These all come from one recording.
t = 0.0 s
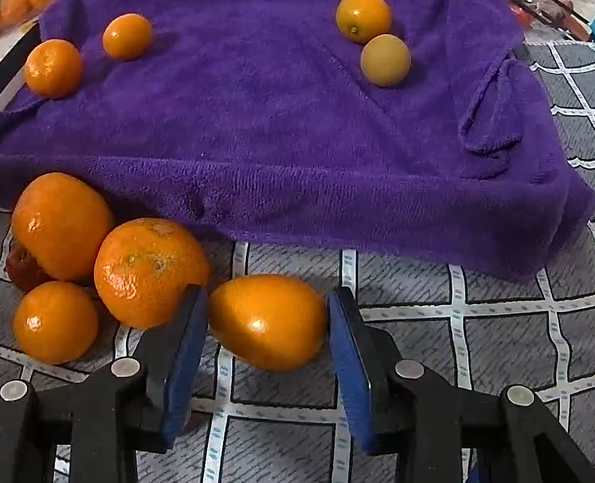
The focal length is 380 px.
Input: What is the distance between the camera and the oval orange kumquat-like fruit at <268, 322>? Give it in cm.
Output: 10.6 cm.
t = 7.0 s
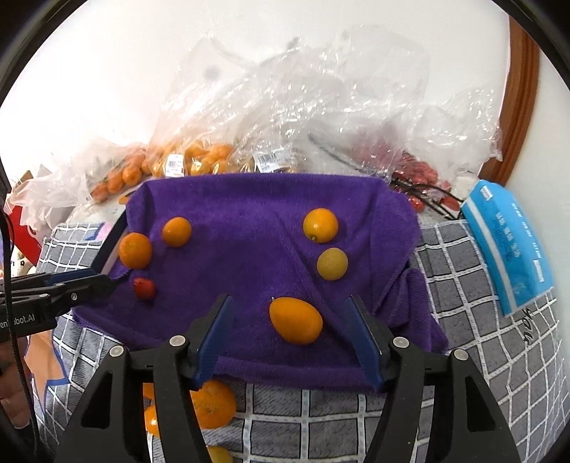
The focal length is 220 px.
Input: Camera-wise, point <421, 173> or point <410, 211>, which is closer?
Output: Point <410, 211>.
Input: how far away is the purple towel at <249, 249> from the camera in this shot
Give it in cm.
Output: 21.9 cm.
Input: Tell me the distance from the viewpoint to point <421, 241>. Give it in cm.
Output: 21.4 cm.
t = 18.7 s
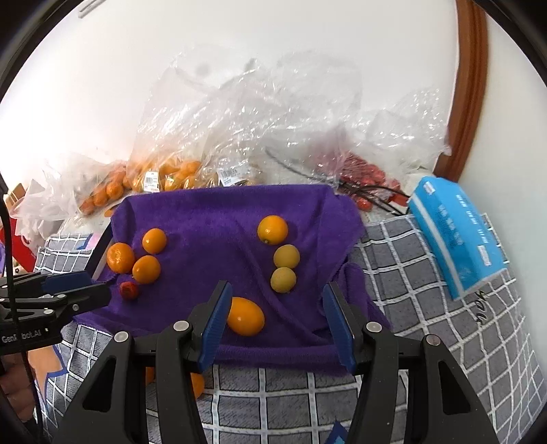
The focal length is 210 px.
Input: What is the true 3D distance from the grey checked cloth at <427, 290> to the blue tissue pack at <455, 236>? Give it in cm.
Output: 6.9 cm.
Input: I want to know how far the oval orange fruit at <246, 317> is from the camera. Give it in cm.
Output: 16.5 cm.
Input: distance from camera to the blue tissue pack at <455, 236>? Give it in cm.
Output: 17.4 cm.
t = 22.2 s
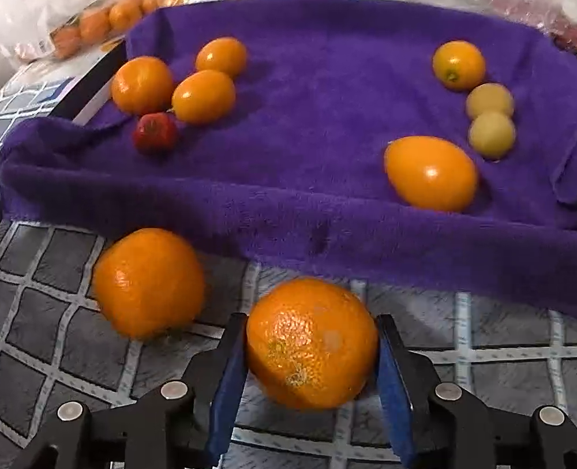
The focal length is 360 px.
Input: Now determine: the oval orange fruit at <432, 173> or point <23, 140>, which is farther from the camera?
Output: Point <23, 140>.
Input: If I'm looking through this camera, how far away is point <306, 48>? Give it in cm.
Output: 23.8 cm.
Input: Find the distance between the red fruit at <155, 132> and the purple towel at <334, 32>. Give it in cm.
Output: 15.8 cm.
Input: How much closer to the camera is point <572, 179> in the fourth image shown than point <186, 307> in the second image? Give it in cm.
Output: 4.7 cm.
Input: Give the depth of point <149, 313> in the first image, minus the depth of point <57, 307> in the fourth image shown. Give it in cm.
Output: -2.7 cm.
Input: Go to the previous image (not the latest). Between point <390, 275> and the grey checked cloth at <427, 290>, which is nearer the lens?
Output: The grey checked cloth at <427, 290>.
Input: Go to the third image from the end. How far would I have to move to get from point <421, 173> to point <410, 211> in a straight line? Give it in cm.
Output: 10.0 cm.
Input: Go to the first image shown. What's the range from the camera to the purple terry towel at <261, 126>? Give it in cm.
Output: 17.8 cm.
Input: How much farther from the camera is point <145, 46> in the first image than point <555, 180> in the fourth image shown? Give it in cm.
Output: 6.9 cm.
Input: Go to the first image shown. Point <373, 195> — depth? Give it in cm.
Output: 12.2 cm.
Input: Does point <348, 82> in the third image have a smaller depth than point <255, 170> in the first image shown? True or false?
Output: False.
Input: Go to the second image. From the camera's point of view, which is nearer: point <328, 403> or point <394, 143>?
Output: Point <328, 403>.
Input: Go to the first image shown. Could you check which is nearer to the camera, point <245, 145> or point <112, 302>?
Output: Point <112, 302>.
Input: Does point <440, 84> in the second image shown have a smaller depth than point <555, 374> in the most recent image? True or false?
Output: False.
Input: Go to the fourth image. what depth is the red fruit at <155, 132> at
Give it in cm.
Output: 17.4 cm.
